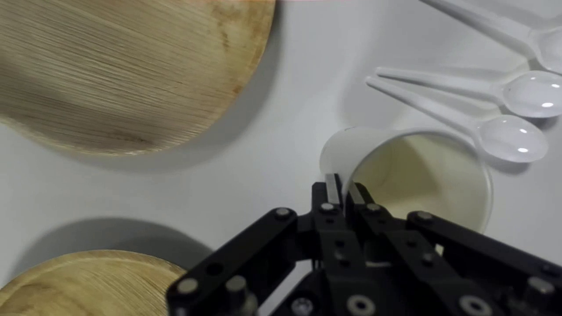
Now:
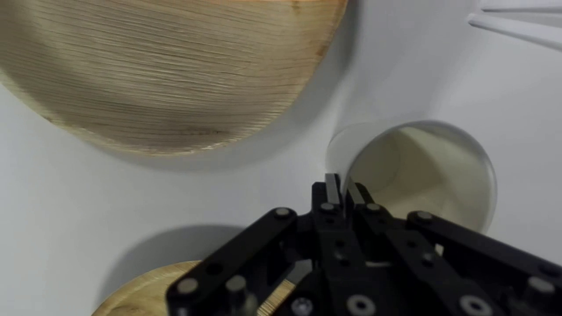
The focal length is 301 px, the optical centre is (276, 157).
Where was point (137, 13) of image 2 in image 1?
[80, 21]
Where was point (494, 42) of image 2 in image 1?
[382, 102]
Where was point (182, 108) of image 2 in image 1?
[113, 112]
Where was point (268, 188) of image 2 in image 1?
[186, 193]
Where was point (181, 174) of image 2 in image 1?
[105, 171]
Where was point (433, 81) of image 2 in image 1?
[333, 124]
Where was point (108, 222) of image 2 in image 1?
[27, 205]
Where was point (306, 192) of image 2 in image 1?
[218, 201]
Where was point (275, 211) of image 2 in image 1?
on the gripper
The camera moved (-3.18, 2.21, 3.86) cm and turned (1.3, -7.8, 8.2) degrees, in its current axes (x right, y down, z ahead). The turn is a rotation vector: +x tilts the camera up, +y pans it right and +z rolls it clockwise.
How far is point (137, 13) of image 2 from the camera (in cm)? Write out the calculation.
Match in image 1: (80, 21)
Lens distortion: small
With the camera's turn undone = (80, 21) rotated by (-1.3, 7.8, -8.2) degrees = (120, 63)
Disparity in y = 63 - 13 = 50 px
Pixels from centre = 63 - 157 = -94 px
Depth = (focal length × move down - pixels from centre × move ahead) / disparity = (301 × 2.21 - (-94) × 3.86) / 50 = (665.21 - (-362.84)) / 50 = 1028.05 / 50 = 20.6 cm
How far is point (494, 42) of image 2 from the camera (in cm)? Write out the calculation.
Match in image 1: (382, 102)
Lens distortion: small
With the camera's turn undone = (382, 102) rotated by (-1.3, 7.8, -8.2) degrees = (421, 88)
Disparity in x = 421 - 494 = -73 px
Pixels from centre = 421 - 276 = 145 px
Depth = (focal length × move right - pixels from centre × move ahead) / disparity = (301 × (-3.18) - 145 × 3.86) / (-73) = (-957.18 - 559.7) / (-73) = -1516.88 / (-73) = 20.8 cm
